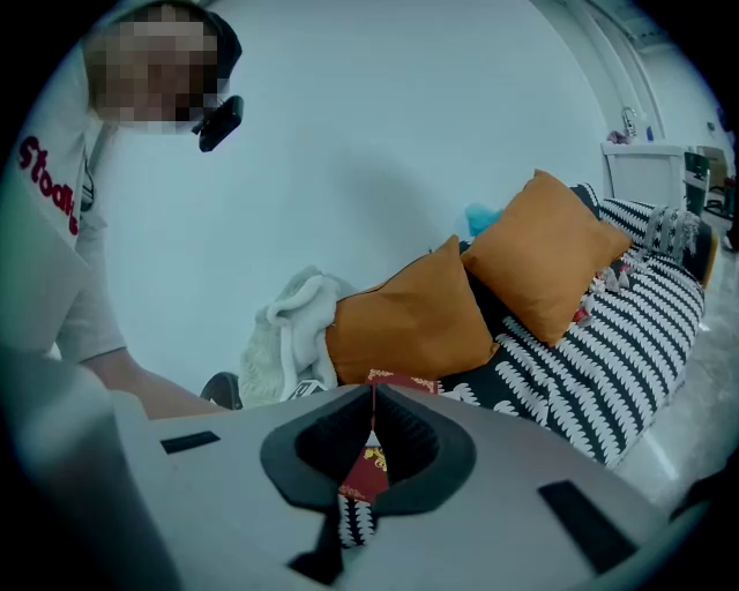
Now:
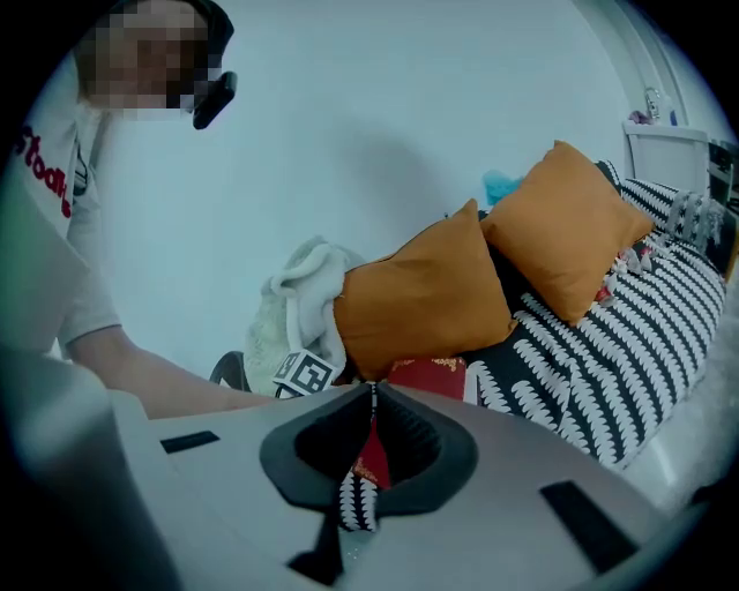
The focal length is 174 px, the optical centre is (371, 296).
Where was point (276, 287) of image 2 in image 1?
[271, 317]
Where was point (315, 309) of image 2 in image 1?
[309, 338]
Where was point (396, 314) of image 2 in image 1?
[384, 342]
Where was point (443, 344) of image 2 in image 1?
[429, 368]
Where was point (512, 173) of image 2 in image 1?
[492, 205]
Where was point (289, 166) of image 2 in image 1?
[284, 198]
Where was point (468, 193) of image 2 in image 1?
[451, 224]
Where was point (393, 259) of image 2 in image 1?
[381, 290]
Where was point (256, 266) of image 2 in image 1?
[250, 291]
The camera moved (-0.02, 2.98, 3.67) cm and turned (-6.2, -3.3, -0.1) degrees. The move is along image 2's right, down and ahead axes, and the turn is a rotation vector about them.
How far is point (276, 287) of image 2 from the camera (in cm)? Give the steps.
In image 1: (271, 317)
Lens distortion: too large to triangulate
Estimated depth: about 40.6 cm
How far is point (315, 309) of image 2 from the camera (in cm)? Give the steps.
In image 1: (309, 338)
Lens distortion: small
With the camera's turn undone = (309, 338) rotated by (6.2, 3.3, 0.1) degrees = (321, 318)
Parallax in y = 318 - 309 = 9 px, too small to triangulate
Estimated depth: about 45.1 cm
